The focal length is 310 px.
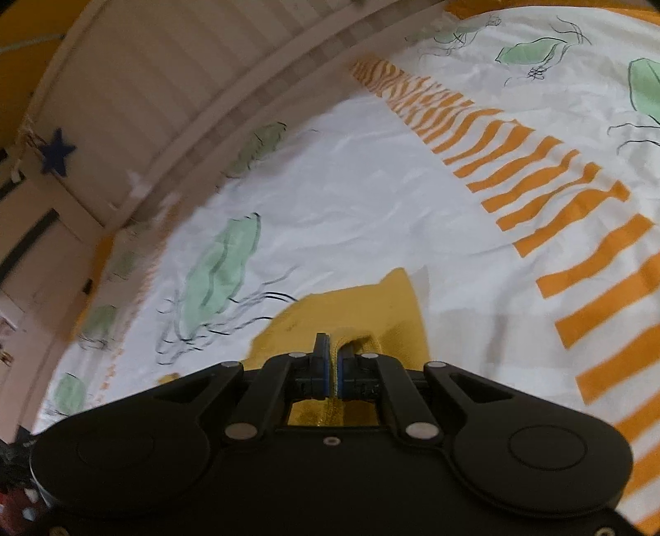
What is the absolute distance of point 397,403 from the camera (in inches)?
2.66

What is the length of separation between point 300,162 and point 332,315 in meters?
0.42

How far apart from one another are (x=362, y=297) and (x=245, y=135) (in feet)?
3.37

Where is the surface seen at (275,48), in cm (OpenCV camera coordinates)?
(-21.2, -80.7, 89.2)

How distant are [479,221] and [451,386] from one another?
168mm

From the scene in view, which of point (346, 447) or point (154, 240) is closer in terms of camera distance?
point (346, 447)

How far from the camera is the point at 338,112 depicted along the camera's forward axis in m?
0.67

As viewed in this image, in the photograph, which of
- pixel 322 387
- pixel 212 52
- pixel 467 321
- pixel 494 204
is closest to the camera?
pixel 322 387

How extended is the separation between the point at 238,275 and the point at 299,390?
13.65 inches

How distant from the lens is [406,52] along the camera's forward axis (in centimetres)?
61.3

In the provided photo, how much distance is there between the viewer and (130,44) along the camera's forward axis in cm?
77.0

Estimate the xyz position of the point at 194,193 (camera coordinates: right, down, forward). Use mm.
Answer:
(-518, -285, 1040)

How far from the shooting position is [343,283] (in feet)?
0.86

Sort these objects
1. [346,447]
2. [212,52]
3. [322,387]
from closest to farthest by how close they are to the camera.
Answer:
[346,447]
[322,387]
[212,52]

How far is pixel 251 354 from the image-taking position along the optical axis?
0.883 ft

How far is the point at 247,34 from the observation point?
2.771 ft

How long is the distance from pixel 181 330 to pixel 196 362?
0.482ft

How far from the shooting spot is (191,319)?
45.4cm

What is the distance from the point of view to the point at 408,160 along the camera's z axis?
32.5 cm

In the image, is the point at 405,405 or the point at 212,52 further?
the point at 212,52

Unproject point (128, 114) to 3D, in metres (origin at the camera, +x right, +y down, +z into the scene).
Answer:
(-0.875, -0.665, 0.966)

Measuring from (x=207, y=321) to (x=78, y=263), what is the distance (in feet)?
4.01

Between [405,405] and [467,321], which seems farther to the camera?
[467,321]
